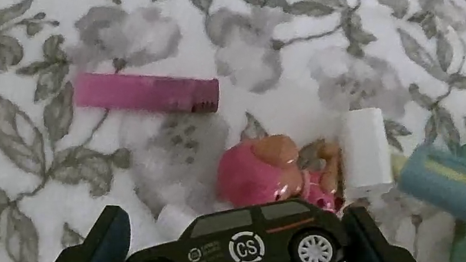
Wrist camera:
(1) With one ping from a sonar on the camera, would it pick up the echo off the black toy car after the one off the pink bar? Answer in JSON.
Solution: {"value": "no"}
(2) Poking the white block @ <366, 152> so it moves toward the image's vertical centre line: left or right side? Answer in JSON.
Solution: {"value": "right"}
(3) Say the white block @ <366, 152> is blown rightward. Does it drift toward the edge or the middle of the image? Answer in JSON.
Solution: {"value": "the edge"}
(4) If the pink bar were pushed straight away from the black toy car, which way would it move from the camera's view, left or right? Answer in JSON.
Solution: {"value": "left"}
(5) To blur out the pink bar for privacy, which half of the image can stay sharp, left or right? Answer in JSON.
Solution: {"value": "right"}
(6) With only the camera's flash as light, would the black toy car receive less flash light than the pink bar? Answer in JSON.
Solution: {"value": "no"}
